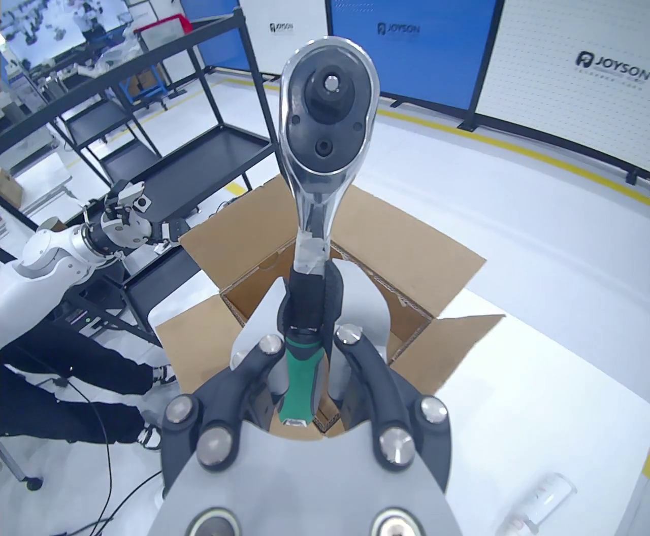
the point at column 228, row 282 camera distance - 0.466 m.
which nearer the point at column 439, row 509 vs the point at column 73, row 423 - The point at column 439, row 509.
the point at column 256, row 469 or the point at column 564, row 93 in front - The point at column 256, row 469.
